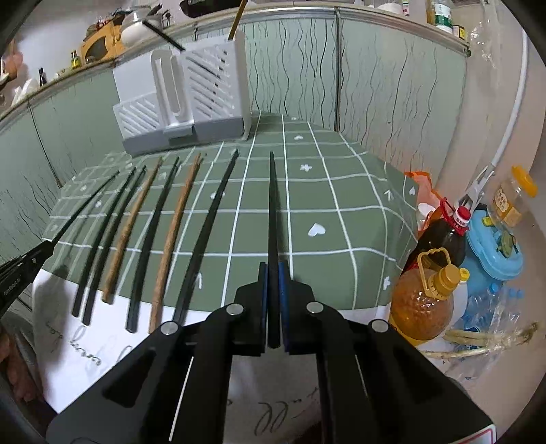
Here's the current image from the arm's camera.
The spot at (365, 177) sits 221 millimeters from the camera.
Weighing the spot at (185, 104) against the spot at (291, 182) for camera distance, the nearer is the spot at (291, 182).
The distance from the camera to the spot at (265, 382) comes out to 94 millimeters.
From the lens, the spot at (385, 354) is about 51 millimeters away.
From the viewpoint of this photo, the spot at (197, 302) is 135 millimeters away.
